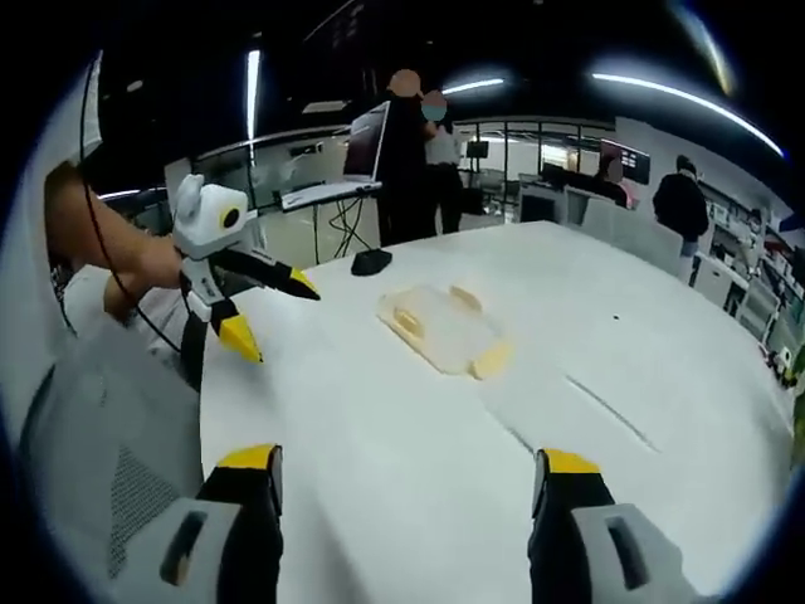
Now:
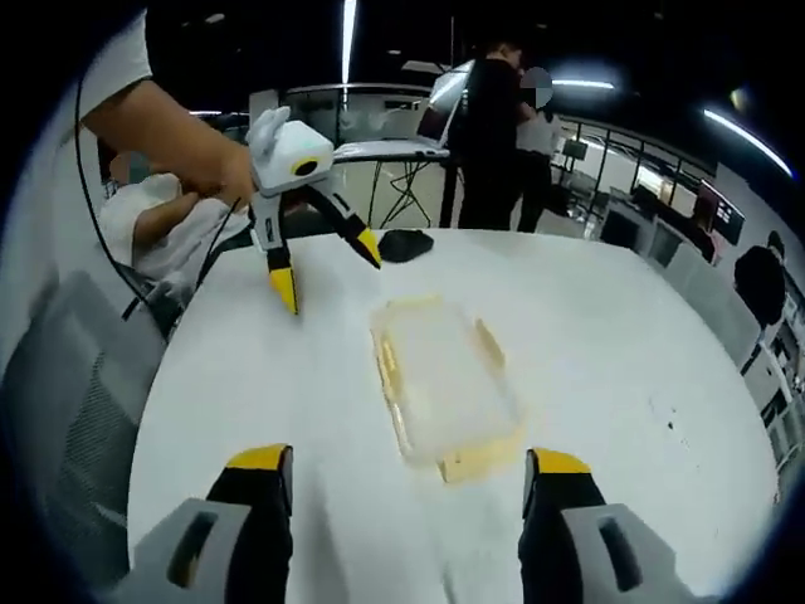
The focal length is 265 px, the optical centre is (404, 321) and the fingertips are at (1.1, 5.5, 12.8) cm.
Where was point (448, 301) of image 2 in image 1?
[423, 285]
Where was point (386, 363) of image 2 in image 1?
[406, 324]
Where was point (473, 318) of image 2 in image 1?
[446, 288]
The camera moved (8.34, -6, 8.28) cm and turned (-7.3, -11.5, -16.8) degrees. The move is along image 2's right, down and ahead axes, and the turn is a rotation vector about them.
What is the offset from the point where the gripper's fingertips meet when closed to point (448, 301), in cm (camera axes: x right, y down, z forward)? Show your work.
Match in image 1: (423, 285)
Lens distortion: small
With the camera's turn undone = (423, 285) rotated by (7.3, 11.5, 16.8) degrees = (494, 264)
Shift in x = 494 - 448 = 46 px
Pixels from centre = 494 - 404 = 90 px
Depth = (focal length * move right - pixels from centre * move ahead) / shift = (265 * 8.34 - 90 * 8.28) / 46 = (2210.1 - 745.2) / 46 = 1464.9 / 46 = 31.8 cm
Right of the camera = (x - centre x) * depth / focal length = (448 - 404) * 31.8 / 265 = 5.3 cm
Down from the camera = (y - centre y) * depth / focal length = (301 - 321) * 31.8 / 265 = -2.4 cm
Offset = (right, down, depth) - fingertips = (5.3, -2.4, 31.8) - (1.1, 5.5, 12.8) = (4.2, -7.9, 19.0) cm
Would the fingertips close on that exact spot? no
